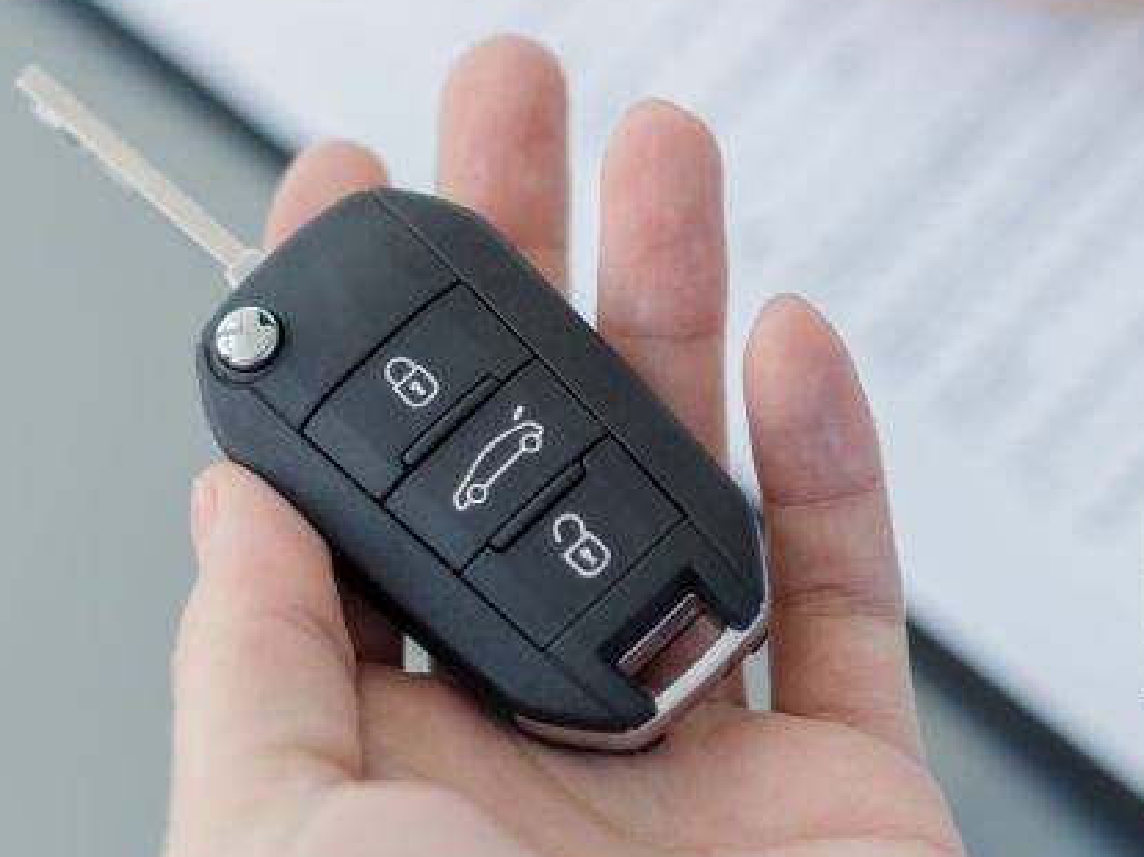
What's your best estimate of how long the car key at pixel (x=468, y=451) is? ~107 millimeters
Planning a pinch grasp on the car key at pixel (x=468, y=451): how wide is it? ~41 millimeters
Kindly provide the distance between the flip key blade at pixel (x=136, y=172) and the car key at pixel (x=468, y=451). ~62 millimeters
